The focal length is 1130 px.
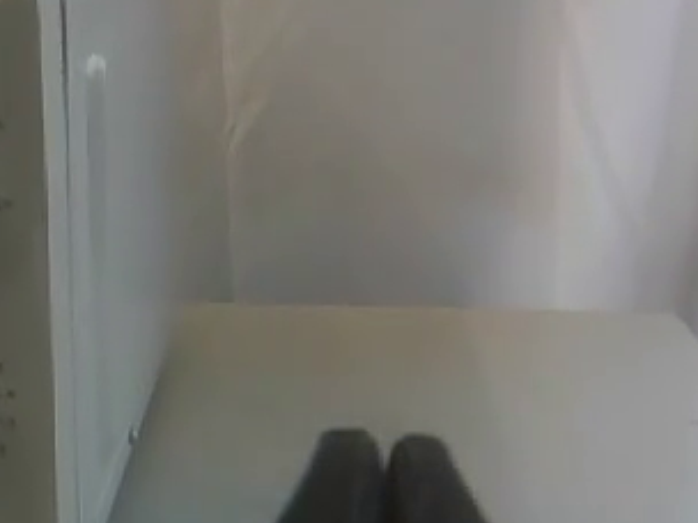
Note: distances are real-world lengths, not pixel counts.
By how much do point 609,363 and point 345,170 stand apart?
0.196 meters

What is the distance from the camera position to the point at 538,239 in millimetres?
710

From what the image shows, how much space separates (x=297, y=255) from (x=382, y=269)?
0.054 metres

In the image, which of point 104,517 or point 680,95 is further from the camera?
point 680,95

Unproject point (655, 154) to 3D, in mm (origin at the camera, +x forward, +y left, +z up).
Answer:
(693, -190, 66)

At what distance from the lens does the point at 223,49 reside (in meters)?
0.667

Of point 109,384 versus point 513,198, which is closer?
point 109,384

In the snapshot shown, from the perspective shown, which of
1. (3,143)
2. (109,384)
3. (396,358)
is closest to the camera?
(3,143)

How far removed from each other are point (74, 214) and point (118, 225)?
0.291 ft

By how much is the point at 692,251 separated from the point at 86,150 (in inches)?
17.70

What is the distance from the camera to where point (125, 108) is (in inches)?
18.39

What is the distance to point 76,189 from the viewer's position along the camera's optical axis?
0.377 metres

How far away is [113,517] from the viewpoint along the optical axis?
0.484m

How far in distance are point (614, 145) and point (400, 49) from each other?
14.5cm

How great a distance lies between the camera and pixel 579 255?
713 millimetres

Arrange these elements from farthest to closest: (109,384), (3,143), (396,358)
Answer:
(396,358) > (109,384) > (3,143)

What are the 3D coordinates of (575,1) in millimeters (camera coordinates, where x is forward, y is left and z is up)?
(658, -133, 154)

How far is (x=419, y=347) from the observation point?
0.655 metres

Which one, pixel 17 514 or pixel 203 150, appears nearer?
pixel 17 514

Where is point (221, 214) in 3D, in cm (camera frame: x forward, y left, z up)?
(70.2, 7.9, 2.9)

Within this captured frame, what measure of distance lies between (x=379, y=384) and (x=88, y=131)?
0.266 meters

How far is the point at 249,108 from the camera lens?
680 mm

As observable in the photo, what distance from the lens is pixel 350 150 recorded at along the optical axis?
2.260 ft
